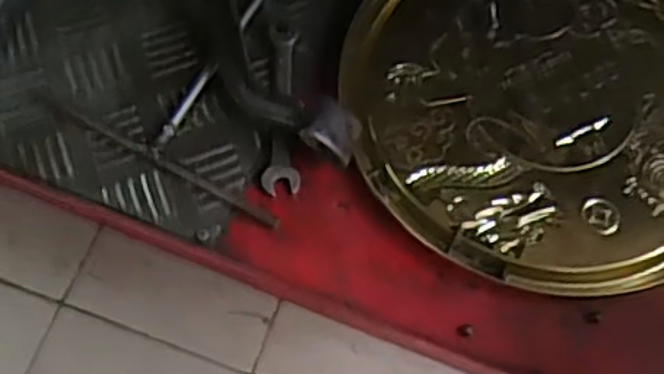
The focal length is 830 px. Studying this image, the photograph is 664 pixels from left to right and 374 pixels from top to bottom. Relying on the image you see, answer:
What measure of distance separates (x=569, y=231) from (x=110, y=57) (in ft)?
1.021

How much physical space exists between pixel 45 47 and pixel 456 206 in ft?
0.946

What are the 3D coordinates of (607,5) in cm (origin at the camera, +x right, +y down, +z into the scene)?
(18.2, -12.0, 55.7)

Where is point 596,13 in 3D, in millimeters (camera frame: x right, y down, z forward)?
(174, -114, 554)

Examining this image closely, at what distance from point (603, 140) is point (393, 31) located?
15.1 centimetres

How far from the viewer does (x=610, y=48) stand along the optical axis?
54.4 centimetres

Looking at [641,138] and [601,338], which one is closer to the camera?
[601,338]

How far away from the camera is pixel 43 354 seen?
79.2cm

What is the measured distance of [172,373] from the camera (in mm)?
782

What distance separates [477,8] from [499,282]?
191mm

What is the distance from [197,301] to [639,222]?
1.481 feet

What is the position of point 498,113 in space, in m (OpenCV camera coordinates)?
(0.104, -0.046, 0.524)

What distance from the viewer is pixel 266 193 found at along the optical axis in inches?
19.82

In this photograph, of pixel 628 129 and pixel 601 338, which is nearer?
pixel 601 338

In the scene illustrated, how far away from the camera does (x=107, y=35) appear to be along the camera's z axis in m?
0.554

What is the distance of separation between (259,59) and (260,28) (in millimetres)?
26

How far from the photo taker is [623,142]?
51.6cm

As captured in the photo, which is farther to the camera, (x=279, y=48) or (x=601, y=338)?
(x=279, y=48)

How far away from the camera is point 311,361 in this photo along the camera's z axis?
0.788 m

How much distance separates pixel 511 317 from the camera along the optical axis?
1.552 ft

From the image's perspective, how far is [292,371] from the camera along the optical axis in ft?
2.579
